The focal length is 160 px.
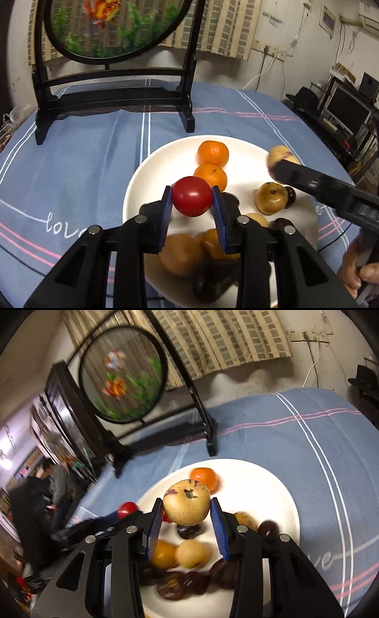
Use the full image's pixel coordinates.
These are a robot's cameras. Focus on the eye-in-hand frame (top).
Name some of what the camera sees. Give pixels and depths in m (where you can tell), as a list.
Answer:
- blue cloth (89, 166): 0.205 m
- yellow fruit (278, 153): 0.127 m
- white plate (244, 151): 0.260 m
- black-framed round goldfish screen (114, 21)
- tan fruit (270, 197): 0.180 m
- red tomato (192, 196): 0.104 m

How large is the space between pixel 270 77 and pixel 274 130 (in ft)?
3.045

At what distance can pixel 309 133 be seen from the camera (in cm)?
39.9

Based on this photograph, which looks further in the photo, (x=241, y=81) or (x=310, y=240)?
(x=241, y=81)

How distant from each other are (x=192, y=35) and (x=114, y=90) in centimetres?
19.9

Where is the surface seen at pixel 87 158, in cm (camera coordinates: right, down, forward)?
(-16.4, 0.9, 21.5)

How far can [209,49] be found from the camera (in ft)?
2.477

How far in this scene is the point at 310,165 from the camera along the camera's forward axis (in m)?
0.280

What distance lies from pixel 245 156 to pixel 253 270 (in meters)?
0.228

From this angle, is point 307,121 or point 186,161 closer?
point 186,161

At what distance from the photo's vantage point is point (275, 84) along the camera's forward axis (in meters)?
1.043

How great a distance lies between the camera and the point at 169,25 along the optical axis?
0.744 feet

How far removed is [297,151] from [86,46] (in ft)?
1.680

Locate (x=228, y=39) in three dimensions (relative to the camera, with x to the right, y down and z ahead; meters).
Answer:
(0.209, -0.615, 0.663)

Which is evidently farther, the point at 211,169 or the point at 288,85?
the point at 288,85

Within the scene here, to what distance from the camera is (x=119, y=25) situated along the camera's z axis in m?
0.197

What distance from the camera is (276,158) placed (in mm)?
124

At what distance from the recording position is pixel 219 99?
431 millimetres
